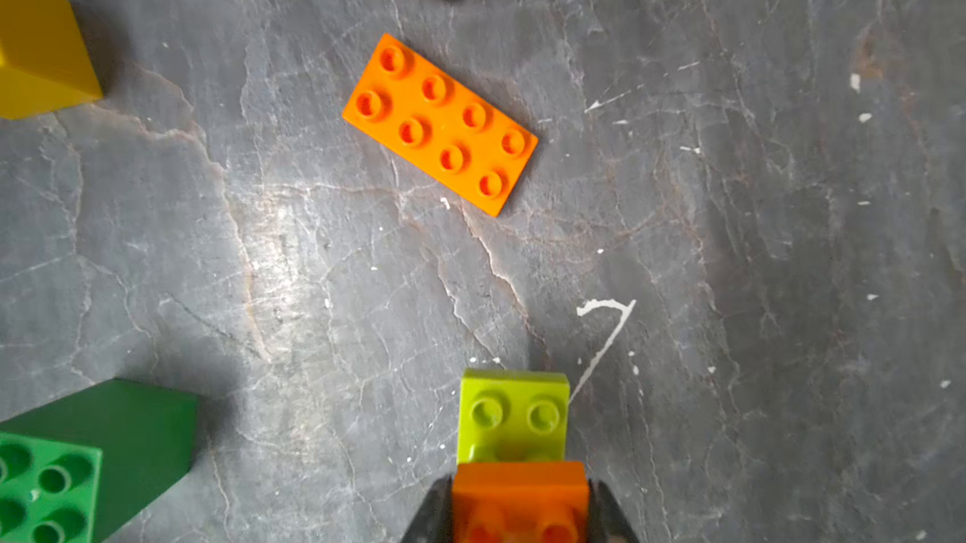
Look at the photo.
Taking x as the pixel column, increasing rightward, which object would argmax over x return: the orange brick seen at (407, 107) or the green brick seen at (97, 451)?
The orange brick.
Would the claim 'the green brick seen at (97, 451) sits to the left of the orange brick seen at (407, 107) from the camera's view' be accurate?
Yes.
